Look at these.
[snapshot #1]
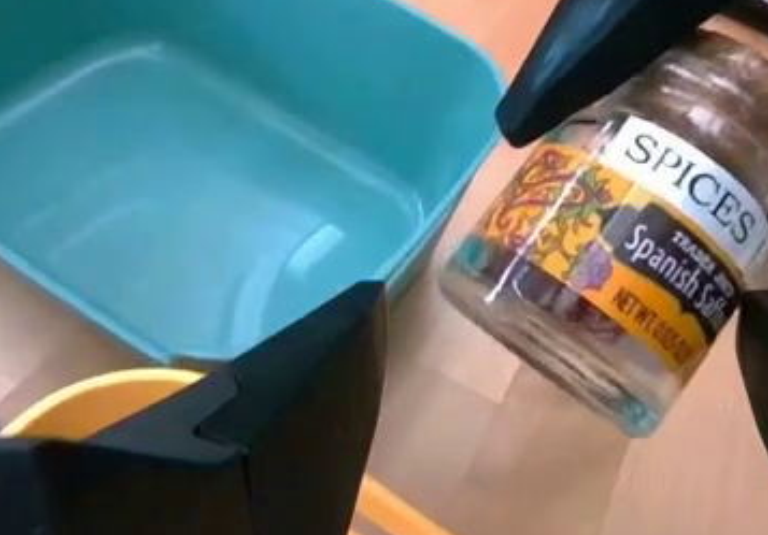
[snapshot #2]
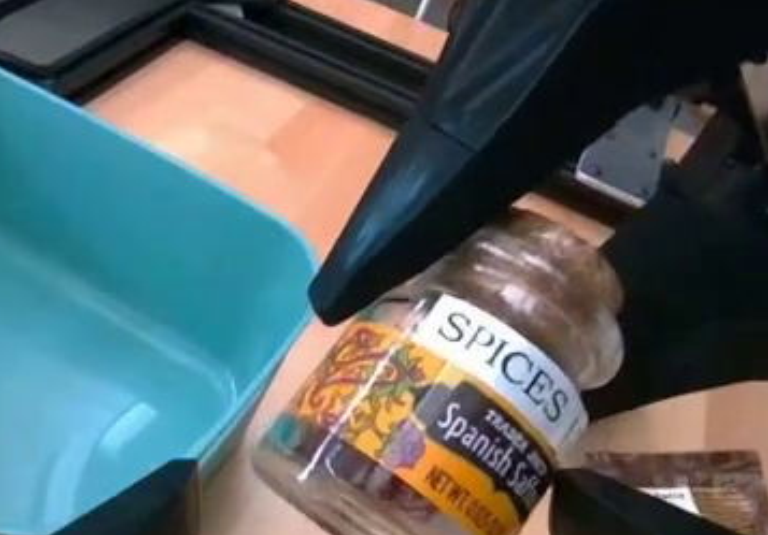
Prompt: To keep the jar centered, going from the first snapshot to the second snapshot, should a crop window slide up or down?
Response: Down

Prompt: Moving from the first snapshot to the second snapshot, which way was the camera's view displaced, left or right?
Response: Right

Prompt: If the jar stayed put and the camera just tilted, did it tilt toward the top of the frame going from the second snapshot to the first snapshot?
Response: No

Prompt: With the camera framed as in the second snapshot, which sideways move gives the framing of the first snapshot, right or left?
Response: Left

